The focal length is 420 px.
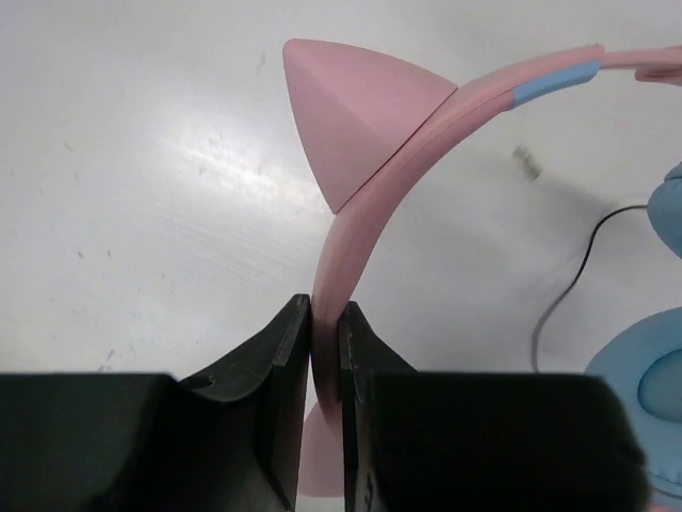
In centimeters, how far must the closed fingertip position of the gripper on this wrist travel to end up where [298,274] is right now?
22.0

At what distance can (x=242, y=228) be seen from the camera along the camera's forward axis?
1.195 ft

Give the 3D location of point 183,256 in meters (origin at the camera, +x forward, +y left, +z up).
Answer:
(0.368, 0.138, 0.003)

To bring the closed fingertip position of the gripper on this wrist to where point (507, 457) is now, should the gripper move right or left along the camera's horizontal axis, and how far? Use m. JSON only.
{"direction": "right", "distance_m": 0.018}

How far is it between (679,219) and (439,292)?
22.7 cm

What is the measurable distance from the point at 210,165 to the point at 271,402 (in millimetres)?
320

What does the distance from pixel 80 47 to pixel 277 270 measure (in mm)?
252

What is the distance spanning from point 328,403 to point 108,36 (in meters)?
0.37

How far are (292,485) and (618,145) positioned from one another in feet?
1.26

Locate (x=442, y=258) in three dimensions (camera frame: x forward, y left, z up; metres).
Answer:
(0.364, -0.088, 0.001)

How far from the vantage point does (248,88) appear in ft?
1.16

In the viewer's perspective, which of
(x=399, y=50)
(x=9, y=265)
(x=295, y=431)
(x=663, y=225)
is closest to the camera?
(x=295, y=431)

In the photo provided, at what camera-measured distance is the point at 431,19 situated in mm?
345

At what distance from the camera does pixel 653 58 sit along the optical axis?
0.13 metres

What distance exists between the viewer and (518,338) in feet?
1.21

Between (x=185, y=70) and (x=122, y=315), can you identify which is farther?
(x=122, y=315)

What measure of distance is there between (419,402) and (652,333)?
18.4 centimetres

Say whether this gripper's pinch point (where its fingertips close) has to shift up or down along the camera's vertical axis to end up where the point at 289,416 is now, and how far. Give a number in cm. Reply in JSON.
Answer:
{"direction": "down", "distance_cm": 1.9}

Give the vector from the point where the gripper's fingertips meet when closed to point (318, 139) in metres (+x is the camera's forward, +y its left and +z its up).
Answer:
(-0.022, 0.001, 0.053)

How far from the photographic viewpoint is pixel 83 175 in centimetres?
36.2

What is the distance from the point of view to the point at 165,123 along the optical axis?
0.36 metres

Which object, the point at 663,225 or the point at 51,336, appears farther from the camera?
the point at 51,336

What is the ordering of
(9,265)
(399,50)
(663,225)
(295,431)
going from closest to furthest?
(295,431) → (663,225) → (399,50) → (9,265)

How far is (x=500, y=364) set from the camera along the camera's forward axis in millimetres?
373

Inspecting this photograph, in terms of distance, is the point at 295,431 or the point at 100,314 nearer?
the point at 295,431

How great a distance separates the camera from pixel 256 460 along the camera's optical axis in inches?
2.48

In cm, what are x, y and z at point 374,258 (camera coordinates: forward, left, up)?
(36.5, -2.9, 0.1)
